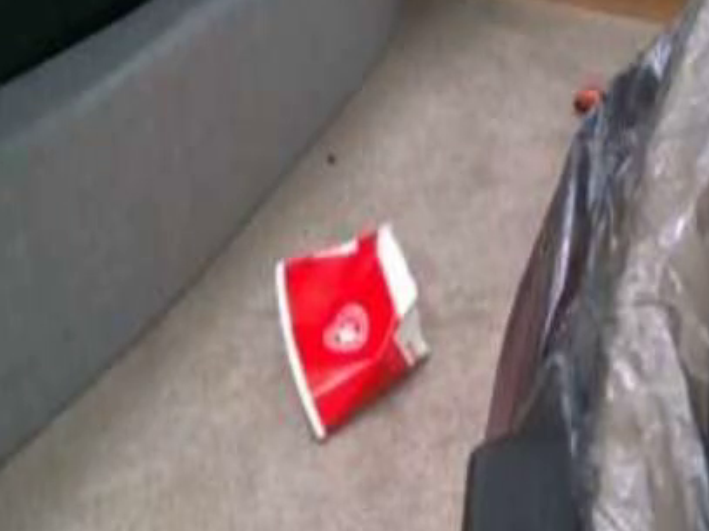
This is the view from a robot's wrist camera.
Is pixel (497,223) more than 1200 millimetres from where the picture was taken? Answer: no
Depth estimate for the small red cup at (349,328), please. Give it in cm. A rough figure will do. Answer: Its depth is about 68 centimetres.
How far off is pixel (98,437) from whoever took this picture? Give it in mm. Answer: Pixel (98,437) sits about 640 millimetres away.
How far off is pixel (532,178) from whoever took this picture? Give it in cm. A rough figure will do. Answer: 86 centimetres.
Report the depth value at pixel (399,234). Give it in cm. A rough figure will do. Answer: It's about 80 centimetres away.
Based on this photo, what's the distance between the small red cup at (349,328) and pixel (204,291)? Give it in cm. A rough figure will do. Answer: The distance is about 14 centimetres.
